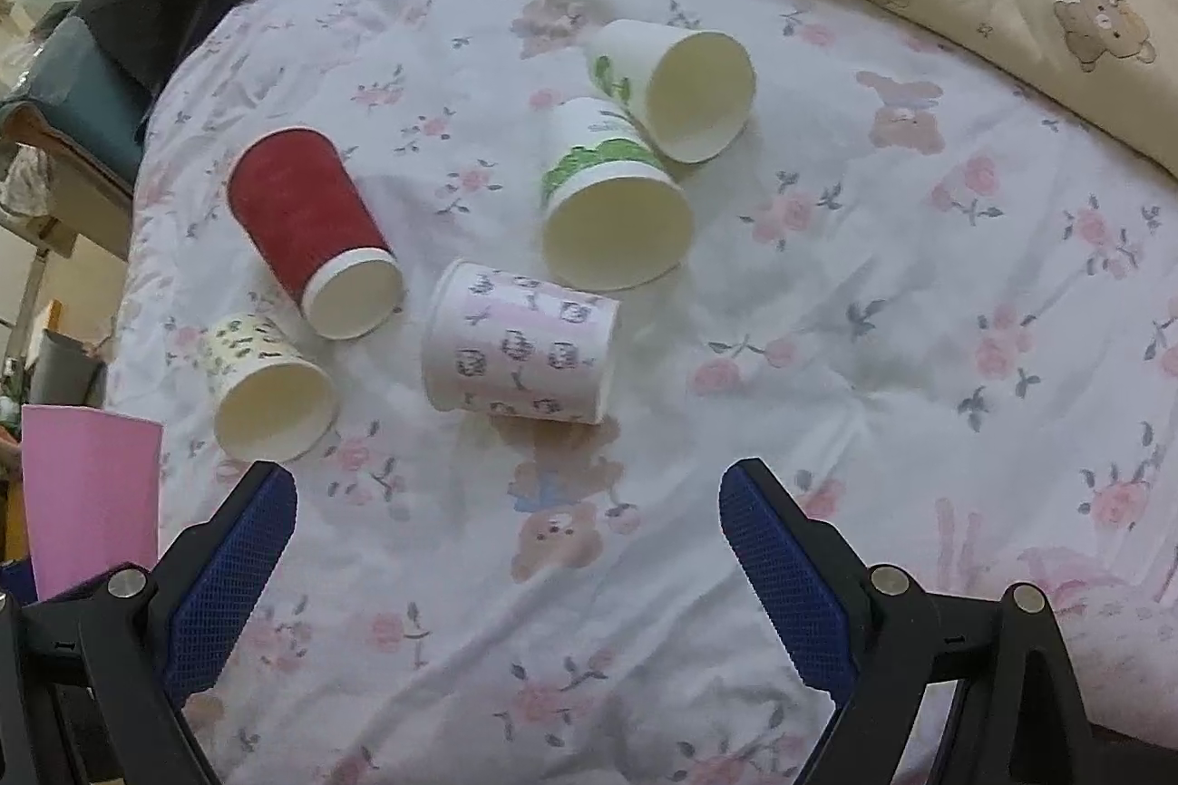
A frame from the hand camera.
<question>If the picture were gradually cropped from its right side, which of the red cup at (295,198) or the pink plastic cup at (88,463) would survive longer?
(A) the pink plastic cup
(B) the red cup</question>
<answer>A</answer>
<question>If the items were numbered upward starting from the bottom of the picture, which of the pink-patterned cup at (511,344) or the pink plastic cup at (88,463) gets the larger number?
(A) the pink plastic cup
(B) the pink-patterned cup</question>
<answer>B</answer>
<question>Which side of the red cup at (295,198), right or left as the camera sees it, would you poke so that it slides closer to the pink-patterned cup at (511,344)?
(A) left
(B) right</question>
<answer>A</answer>
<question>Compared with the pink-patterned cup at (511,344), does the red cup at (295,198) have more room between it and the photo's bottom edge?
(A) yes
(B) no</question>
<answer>A</answer>
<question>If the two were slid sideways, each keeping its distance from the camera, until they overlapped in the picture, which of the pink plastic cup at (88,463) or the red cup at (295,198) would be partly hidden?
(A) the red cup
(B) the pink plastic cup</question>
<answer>A</answer>
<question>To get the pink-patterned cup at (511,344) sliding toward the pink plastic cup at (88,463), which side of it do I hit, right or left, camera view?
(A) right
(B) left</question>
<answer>A</answer>
